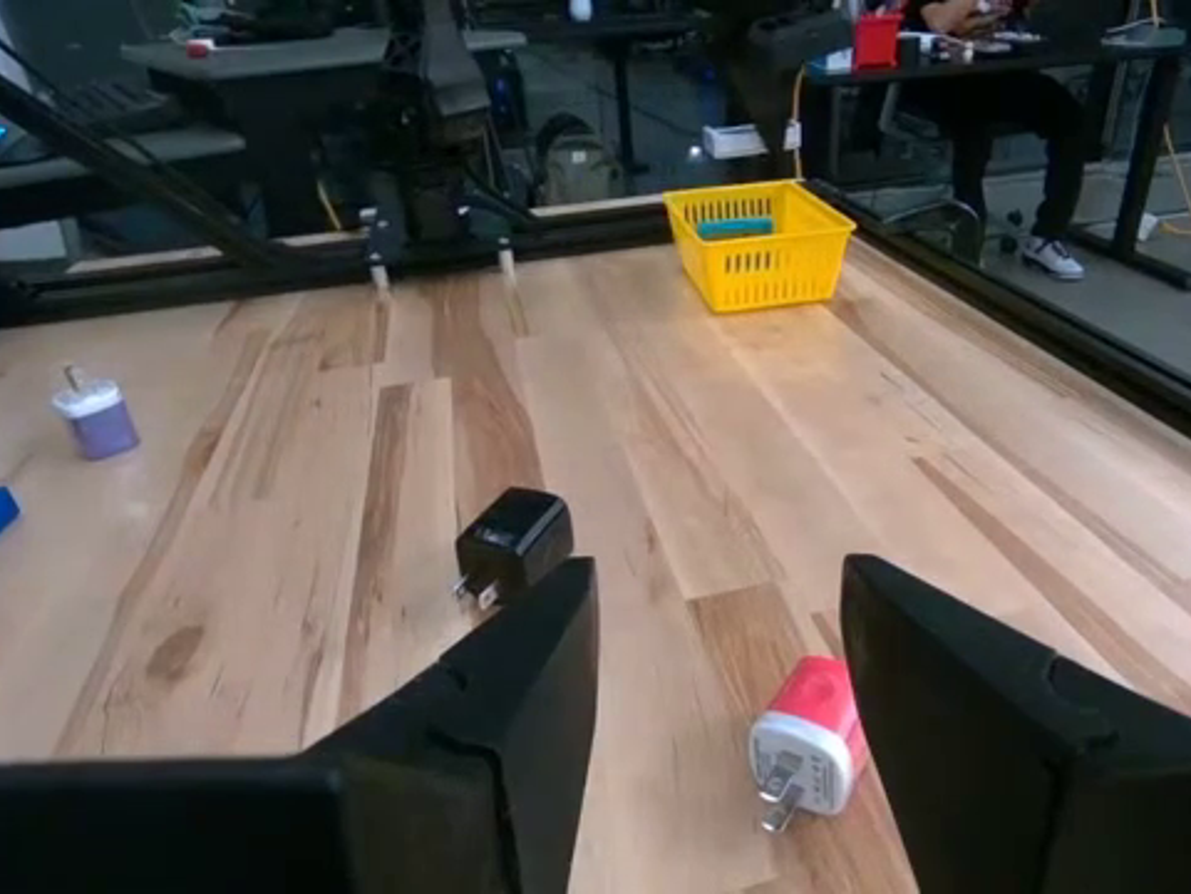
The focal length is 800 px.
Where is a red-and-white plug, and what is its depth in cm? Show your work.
Location: (805, 743)
Edge pixels: (793, 674), (819, 813)
Apparent size = √((819 − 793)² + (813 − 674)²) = 141 px
Real size ≈ 3.9 cm
Distance from the camera = focal length × real size / apparent size = 800 × 3.9 / 141 = 22.1 cm
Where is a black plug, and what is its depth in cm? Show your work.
Location: (512, 545)
Edge pixels: (454, 589), (565, 501)
Apparent size = √((565 − 454)² + (589 − 501)²) = 142 px
Real size ≈ 5.7 cm
Distance from the camera = focal length × real size / apparent size = 800 × 5.7 / 142 = 32.1 cm
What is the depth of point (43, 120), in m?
0.649
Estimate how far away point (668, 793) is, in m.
0.247
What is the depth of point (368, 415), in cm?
49.1
